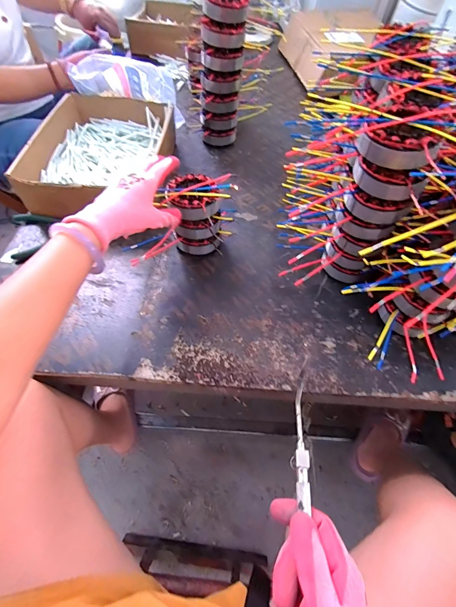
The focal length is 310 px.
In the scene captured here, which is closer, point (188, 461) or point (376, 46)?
point (376, 46)

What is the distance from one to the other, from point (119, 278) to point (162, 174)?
0.204m

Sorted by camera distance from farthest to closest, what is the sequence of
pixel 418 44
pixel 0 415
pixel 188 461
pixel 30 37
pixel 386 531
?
pixel 30 37
pixel 188 461
pixel 418 44
pixel 386 531
pixel 0 415

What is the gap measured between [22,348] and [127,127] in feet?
2.093

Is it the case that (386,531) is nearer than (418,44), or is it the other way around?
(386,531)

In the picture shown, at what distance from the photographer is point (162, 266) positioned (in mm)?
552

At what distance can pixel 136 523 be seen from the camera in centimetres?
80.1

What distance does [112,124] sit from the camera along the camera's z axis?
71.9 centimetres

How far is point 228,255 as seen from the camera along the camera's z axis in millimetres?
571

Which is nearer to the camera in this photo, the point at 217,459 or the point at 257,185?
the point at 257,185

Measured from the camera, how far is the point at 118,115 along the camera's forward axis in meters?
0.758

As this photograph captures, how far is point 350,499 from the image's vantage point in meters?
0.820

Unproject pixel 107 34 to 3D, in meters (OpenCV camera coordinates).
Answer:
(-0.343, -0.764, 0.872)

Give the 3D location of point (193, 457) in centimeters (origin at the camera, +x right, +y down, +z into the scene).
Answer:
(-9.8, 43.9, 87.7)

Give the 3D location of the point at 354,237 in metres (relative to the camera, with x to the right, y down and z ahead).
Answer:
(0.185, -0.097, 0.449)

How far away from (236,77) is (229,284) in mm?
464

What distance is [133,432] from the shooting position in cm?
72.9

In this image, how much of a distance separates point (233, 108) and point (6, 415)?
2.380ft

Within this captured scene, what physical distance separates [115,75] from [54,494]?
2.692ft

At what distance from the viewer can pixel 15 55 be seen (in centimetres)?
81.5

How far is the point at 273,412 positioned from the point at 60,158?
2.886 feet

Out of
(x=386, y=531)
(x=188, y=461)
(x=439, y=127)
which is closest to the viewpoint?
(x=439, y=127)

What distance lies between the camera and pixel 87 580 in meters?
0.363
